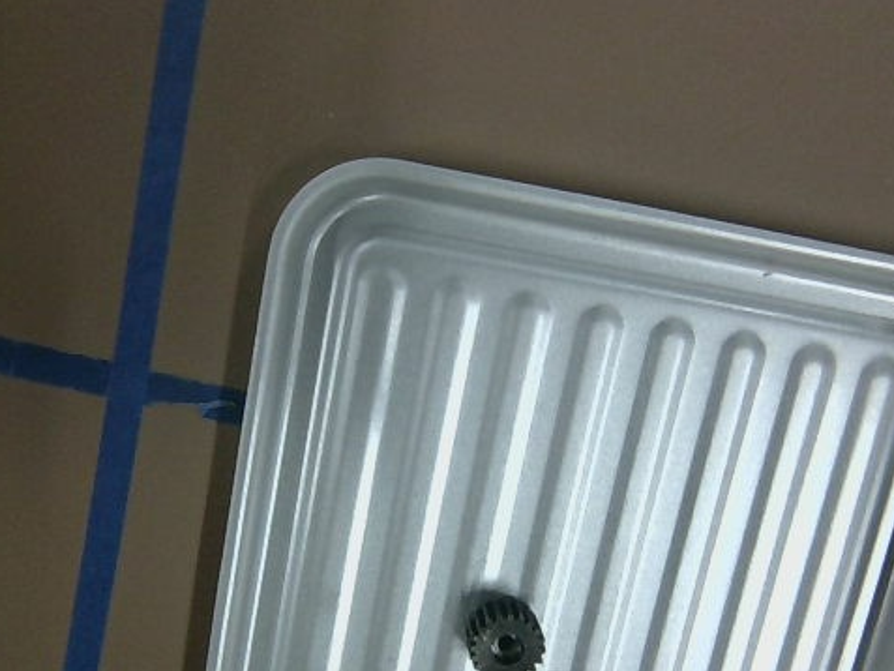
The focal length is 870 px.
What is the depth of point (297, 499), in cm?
24.4
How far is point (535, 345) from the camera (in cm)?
23.8
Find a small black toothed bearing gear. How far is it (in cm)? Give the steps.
Location: (505, 640)
Edges: (471, 655), (537, 622)
Apparent size = sqrt((537 - 471)^2 + (655 - 622)^2) = 74 px
Actual size ≈ 2.0 cm
Depth = focal length * actual size / apparent size = 870 * 2.0 / 74 = 23.5 cm
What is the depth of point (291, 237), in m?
0.220
